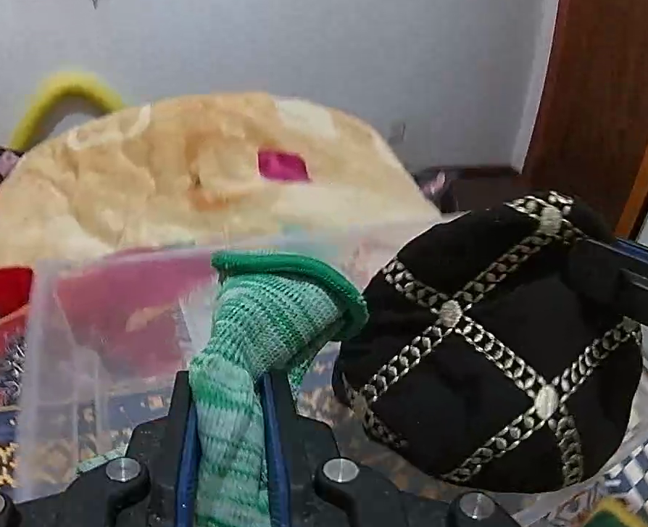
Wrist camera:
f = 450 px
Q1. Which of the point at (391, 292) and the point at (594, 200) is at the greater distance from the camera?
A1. The point at (594, 200)

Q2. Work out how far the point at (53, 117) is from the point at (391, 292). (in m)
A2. 1.431 m

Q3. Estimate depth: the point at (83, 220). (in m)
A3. 0.565 m

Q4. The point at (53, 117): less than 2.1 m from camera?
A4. Yes

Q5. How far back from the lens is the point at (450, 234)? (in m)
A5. 0.144 m

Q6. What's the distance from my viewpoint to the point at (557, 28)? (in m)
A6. 1.803 m

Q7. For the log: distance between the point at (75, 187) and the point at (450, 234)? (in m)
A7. 0.618 m

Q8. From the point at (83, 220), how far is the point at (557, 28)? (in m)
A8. 2.285 m

